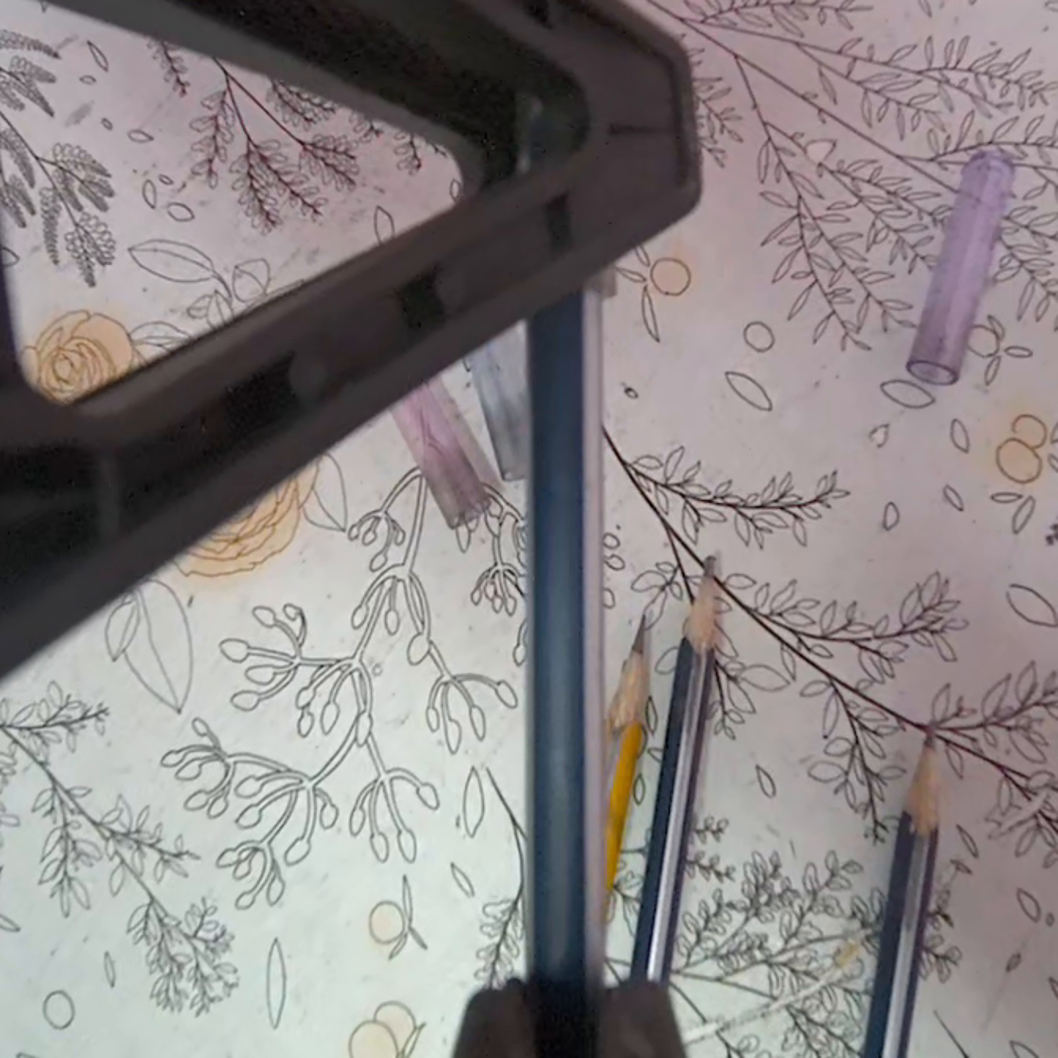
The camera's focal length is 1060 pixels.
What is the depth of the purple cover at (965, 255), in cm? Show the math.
True size ~ 4.9 cm
Edges: (927, 383), (998, 149)
Size in the image = sqrt((998 - 927)**2 + (383 - 149)**2) = 245 px
Distance from the camera = focal length * true size / size in the image = 1060 * 4.9 / 245 = 21.2 cm
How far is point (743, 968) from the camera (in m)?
0.19
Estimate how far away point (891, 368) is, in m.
0.22
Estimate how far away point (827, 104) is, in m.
0.23
